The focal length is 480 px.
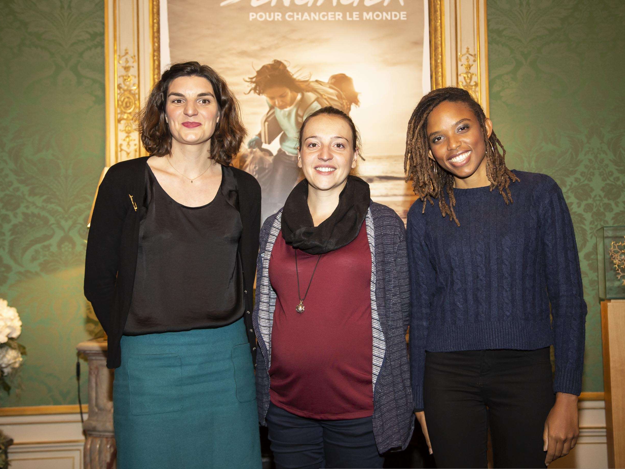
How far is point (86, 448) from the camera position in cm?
242

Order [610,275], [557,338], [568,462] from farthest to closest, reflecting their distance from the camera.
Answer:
[568,462] → [610,275] → [557,338]

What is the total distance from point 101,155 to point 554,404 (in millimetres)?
2658

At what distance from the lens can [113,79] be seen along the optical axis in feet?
9.39

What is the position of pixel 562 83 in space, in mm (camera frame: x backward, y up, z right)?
(-2909, 917, 1520)

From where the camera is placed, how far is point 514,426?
1.48 meters

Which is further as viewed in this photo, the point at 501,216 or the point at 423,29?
the point at 423,29

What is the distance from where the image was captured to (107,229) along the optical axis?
1.69 m

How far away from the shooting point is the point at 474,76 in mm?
2869

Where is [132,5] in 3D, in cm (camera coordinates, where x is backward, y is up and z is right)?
(-287, 136, -107)

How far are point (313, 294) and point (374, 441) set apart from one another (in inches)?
21.0

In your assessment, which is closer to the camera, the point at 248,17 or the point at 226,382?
the point at 226,382

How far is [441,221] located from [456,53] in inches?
64.6

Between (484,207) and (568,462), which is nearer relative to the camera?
(484,207)

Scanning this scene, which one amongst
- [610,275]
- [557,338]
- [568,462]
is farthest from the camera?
[568,462]

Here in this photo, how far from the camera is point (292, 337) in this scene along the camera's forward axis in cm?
165

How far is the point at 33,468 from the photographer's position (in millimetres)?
2843

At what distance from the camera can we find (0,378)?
2.57m

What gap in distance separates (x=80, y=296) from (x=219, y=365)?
63.3 inches

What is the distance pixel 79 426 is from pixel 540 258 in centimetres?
270

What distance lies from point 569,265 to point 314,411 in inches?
37.7

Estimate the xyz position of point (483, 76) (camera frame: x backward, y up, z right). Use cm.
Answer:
(-287, 94, 103)

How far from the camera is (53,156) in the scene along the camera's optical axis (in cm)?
289
